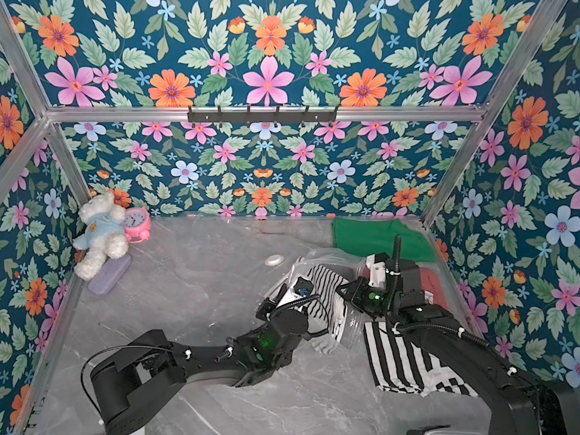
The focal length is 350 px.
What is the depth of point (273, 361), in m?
0.656
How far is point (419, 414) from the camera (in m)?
0.825
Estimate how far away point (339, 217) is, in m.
1.254
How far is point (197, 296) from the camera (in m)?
1.033
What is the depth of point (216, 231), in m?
1.193
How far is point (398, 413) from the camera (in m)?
0.831
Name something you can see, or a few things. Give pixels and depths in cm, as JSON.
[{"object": "pink alarm clock", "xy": [137, 221], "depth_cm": 118.8}, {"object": "lilac pouch", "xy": [112, 270], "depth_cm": 104.5}, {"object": "white teddy bear", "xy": [103, 235], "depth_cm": 107.8}]
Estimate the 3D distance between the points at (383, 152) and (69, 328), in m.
1.055
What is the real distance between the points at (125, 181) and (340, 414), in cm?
93.0
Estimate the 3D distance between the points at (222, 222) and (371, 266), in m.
0.557
